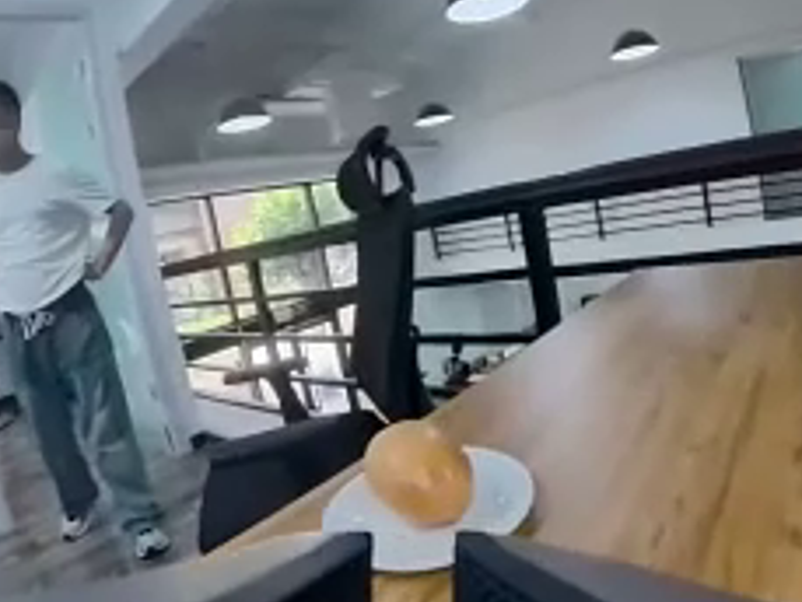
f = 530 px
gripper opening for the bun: 7.9cm.
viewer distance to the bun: 33.9cm.
